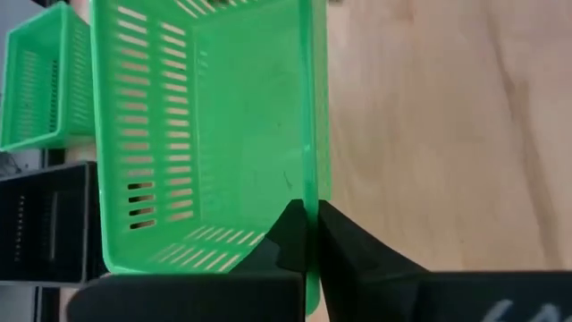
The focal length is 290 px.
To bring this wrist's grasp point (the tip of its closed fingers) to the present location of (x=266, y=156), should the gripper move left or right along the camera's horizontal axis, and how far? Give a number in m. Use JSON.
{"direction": "left", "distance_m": 0.023}

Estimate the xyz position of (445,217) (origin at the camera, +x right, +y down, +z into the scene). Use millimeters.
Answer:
(112, 39, 206)

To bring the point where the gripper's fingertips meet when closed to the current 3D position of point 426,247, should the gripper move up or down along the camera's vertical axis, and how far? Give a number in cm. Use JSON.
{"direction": "down", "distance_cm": 4.1}

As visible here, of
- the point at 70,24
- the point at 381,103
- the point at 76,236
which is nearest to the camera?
the point at 381,103

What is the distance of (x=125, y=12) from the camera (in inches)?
5.93

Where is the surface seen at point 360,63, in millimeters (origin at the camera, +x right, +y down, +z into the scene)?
(61, -85, 245)

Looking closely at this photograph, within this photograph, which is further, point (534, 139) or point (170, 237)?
point (534, 139)

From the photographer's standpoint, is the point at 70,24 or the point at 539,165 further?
the point at 70,24

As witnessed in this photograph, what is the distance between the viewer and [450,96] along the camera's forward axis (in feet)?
0.703

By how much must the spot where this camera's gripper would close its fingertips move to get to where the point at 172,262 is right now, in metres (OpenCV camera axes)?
(-0.069, 0.031, 0.037)

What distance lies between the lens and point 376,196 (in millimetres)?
226

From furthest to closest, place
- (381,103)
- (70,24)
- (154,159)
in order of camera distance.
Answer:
1. (70,24)
2. (381,103)
3. (154,159)

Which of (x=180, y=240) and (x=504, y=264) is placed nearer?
(x=180, y=240)

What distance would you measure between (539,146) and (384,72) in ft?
0.386

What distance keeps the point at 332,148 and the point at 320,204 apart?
151 mm

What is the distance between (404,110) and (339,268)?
18.4 cm

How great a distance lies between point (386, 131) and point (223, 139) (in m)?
0.129

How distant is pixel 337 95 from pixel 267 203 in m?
0.127

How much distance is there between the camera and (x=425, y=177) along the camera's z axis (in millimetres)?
214

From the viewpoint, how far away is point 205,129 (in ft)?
0.600

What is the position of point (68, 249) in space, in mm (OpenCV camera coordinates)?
(-264, 104, 344)

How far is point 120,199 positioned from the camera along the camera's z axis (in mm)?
148

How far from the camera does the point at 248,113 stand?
0.567 feet

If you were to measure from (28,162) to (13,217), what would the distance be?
127 millimetres

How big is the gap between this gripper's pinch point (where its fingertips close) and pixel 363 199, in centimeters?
13.1

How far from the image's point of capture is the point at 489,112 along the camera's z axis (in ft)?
0.666

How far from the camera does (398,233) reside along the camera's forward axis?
21.7 centimetres
